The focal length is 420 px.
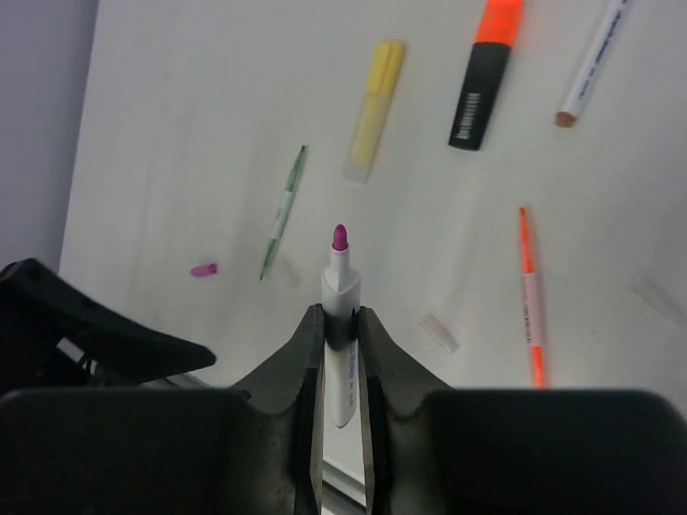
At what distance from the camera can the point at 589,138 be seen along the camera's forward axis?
269mm

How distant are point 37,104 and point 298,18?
1.573ft

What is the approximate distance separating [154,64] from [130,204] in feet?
0.612

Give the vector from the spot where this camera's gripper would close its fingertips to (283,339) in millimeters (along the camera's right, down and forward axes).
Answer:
(-60, 55, 256)

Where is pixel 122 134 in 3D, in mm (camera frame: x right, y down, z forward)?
(-315, -178, 583)

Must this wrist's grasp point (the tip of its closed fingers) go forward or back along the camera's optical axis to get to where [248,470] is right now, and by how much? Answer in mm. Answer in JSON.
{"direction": "back", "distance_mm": 105}

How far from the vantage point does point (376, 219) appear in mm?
354

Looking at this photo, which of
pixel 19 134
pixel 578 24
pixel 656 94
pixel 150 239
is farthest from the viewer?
pixel 19 134

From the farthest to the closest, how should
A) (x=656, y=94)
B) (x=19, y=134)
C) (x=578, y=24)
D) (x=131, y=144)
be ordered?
(x=19, y=134)
(x=131, y=144)
(x=578, y=24)
(x=656, y=94)

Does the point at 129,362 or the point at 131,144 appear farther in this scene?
the point at 131,144

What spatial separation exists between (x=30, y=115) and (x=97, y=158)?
127 mm

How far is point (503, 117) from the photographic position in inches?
11.78

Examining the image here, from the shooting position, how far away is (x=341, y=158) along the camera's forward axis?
0.375 meters

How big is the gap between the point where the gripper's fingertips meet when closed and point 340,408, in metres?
0.050

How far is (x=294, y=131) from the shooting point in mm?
408

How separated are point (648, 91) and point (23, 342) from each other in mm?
390

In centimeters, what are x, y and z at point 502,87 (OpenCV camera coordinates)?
(11.2, -12.6, 30.0)

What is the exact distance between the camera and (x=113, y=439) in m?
0.032

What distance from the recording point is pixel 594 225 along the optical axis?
266mm

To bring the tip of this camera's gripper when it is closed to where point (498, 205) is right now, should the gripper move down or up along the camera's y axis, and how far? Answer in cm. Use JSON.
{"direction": "up", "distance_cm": 6.0}

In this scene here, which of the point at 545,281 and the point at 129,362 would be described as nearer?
the point at 129,362

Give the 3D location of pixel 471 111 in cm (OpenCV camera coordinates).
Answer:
(8.9, -10.8, 30.0)

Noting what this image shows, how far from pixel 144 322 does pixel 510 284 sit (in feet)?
1.478

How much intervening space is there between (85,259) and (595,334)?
66.4 cm

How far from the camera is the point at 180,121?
0.510 metres

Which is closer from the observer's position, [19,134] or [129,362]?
[129,362]

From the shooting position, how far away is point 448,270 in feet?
1.044
